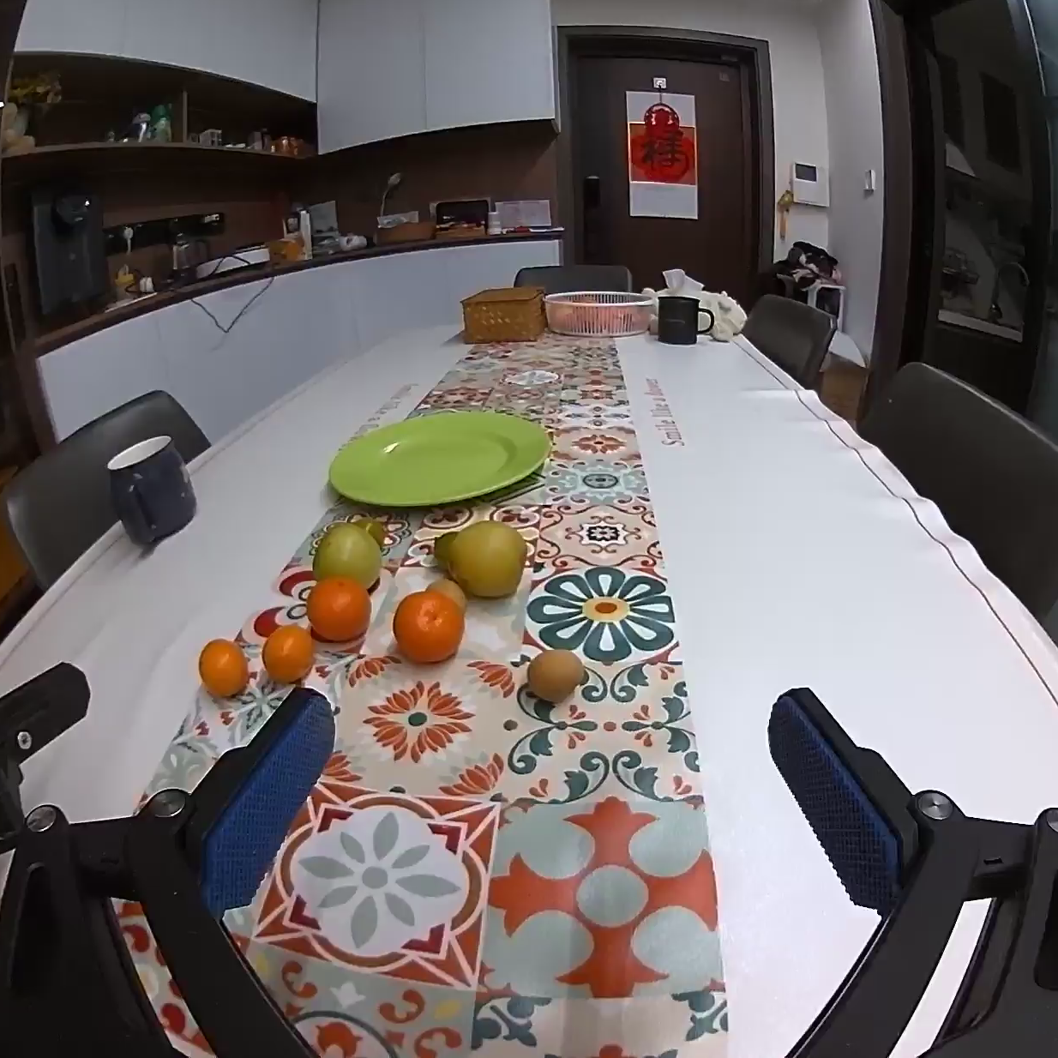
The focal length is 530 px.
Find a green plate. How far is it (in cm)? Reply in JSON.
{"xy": [447, 456], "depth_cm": 52.6}
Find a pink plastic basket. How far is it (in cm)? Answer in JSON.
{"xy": [570, 313], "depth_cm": 106.6}
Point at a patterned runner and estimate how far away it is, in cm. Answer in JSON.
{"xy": [494, 878], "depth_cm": 18.1}
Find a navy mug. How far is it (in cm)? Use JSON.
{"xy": [151, 487], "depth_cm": 39.5}
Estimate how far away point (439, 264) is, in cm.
192.8
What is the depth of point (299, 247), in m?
1.613
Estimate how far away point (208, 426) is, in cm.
118.4
